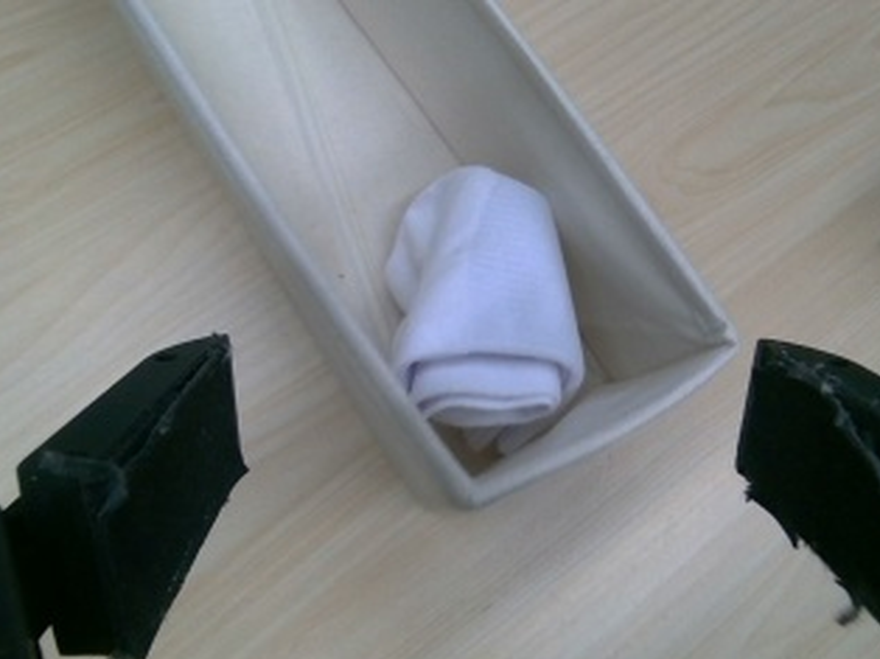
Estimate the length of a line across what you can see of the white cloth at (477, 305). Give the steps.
Actual size ≈ 5.9 cm
Opposite edges: (403, 310), (568, 299)
Size in pixels = √((568 − 403)² + (310 − 299)²) = 165 px
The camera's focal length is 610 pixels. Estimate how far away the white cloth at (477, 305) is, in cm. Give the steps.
Distance from the camera = focal length × actual size / size in pixels = 610 × 5.9 / 165 = 21.8 cm
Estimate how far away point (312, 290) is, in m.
0.180
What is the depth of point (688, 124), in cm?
32.7
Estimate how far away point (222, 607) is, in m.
0.245
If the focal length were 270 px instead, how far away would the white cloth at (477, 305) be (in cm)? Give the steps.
Distance from the camera = focal length × actual size / size in pixels = 270 × 5.9 / 165 = 9.7 cm
